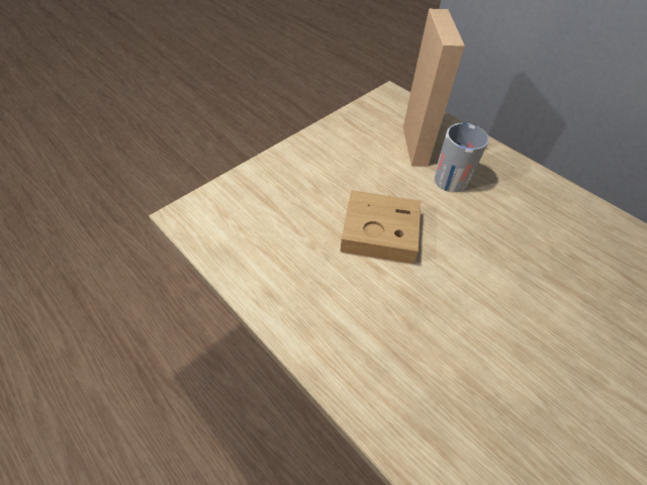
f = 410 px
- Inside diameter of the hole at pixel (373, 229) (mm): 33
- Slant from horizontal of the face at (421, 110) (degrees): 89
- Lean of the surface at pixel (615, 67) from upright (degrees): 0
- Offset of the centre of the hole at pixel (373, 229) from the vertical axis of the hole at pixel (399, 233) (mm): 39
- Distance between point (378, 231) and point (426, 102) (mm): 231
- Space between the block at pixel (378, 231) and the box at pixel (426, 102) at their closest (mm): 117
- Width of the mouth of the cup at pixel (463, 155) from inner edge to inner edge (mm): 63
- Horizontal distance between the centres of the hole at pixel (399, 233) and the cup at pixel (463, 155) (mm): 192
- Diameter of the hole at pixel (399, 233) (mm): 15
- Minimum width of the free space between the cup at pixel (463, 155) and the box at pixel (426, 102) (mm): 18
